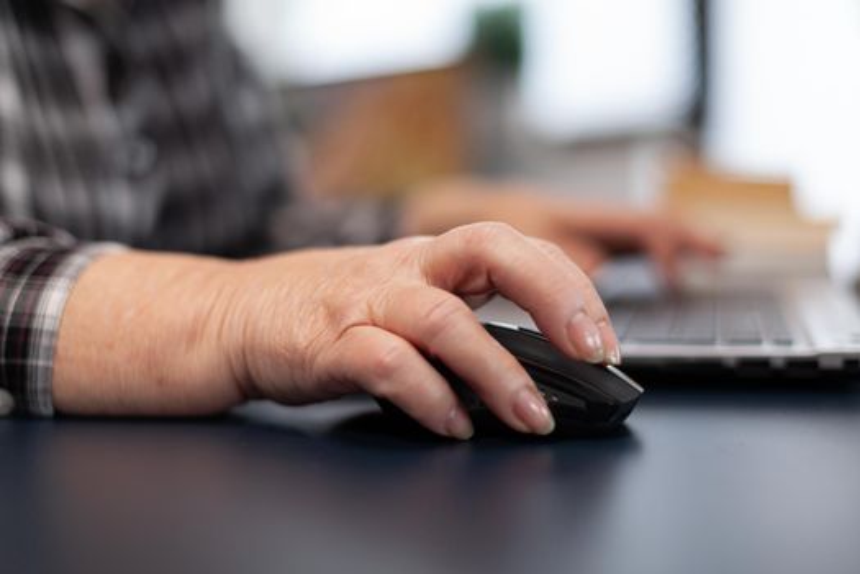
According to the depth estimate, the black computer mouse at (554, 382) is 52.8 cm from the camera.
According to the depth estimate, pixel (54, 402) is 58.9 cm from the camera.
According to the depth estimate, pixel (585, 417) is 53.1 cm from the camera.
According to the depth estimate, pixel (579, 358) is 52.5 cm from the camera.
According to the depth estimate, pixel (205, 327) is 57.6 cm from the camera.
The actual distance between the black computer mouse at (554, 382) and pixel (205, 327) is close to 14.5 cm.
